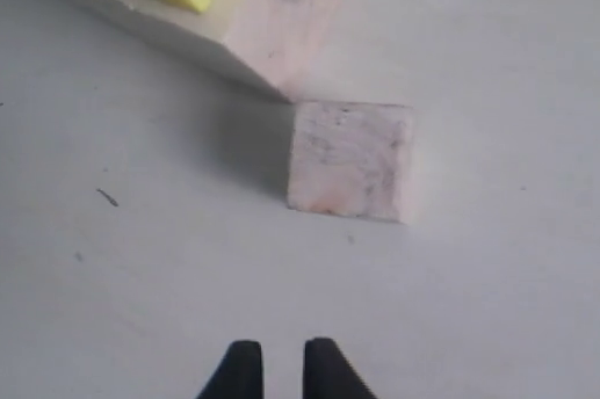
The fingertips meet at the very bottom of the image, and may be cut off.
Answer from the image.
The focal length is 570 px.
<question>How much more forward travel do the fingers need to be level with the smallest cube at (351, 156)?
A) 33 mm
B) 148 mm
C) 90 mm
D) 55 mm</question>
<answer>C)</answer>
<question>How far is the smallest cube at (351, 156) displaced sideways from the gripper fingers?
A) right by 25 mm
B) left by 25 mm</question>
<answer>A)</answer>
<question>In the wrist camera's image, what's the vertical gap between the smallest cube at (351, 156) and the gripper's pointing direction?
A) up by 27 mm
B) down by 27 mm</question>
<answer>A)</answer>
